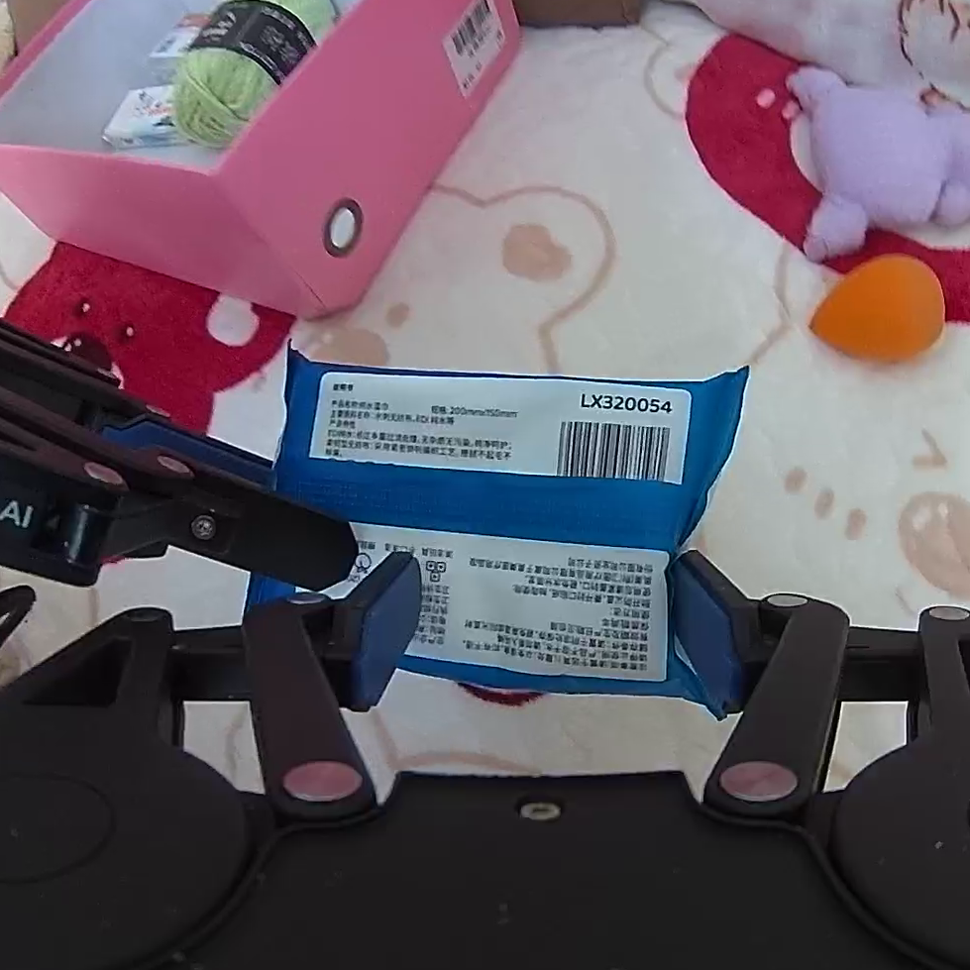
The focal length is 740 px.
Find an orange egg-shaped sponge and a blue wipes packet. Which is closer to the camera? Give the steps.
Orange egg-shaped sponge: at (879, 309), depth ≈ 25.2 cm
Blue wipes packet: at (507, 490), depth ≈ 15.2 cm
Depths: 15.2 < 25.2
Answer: blue wipes packet
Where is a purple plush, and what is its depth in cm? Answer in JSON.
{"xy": [912, 169], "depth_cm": 27.2}
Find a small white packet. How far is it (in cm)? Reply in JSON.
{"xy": [145, 123], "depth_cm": 41.8}
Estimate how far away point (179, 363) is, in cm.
34.1
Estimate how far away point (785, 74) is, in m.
0.34
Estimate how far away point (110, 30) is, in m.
0.41
